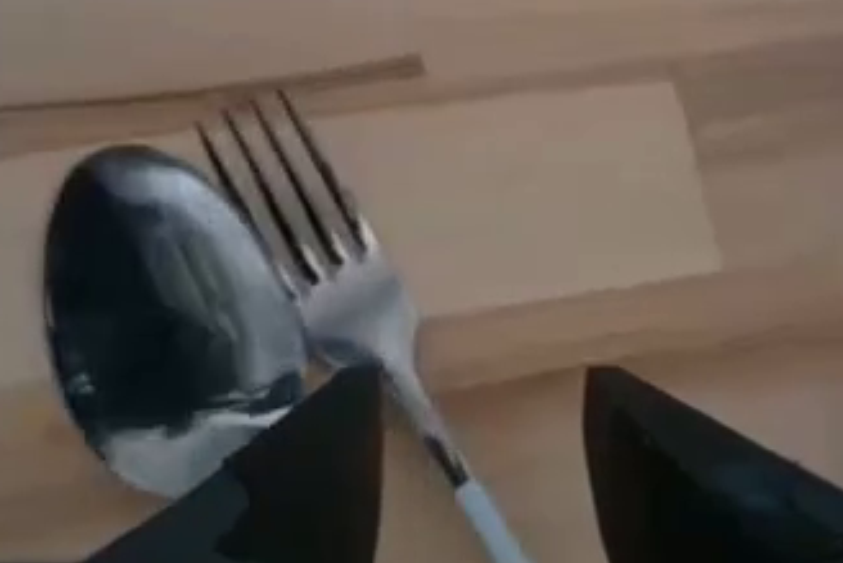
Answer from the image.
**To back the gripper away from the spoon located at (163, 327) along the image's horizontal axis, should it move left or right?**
right

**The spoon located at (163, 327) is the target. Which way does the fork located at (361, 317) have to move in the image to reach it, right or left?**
left

